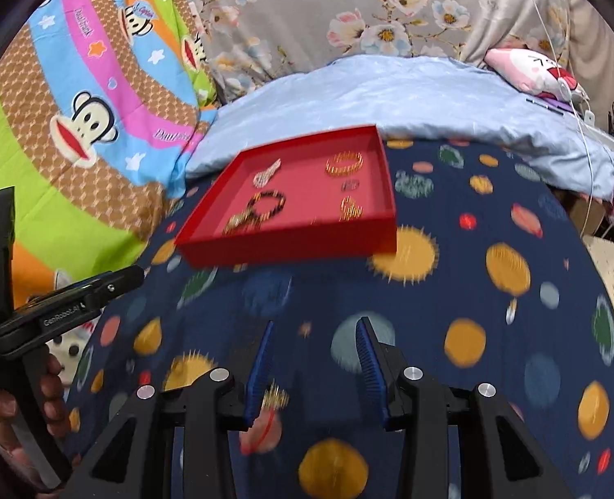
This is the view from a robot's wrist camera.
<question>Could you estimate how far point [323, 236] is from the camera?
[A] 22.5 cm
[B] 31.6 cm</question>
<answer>A</answer>
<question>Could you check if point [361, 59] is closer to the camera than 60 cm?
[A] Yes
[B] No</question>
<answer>B</answer>
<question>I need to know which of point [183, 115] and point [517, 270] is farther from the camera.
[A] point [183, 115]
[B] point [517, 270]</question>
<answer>A</answer>
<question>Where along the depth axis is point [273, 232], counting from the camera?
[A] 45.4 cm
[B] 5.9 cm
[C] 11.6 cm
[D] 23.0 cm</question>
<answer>D</answer>
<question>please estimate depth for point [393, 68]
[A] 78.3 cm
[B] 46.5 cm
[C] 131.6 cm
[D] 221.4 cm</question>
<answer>A</answer>
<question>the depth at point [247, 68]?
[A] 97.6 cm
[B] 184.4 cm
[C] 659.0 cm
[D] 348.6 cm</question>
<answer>A</answer>
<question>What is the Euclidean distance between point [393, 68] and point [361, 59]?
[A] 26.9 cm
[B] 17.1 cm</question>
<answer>B</answer>
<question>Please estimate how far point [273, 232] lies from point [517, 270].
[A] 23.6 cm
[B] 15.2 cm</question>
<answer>A</answer>
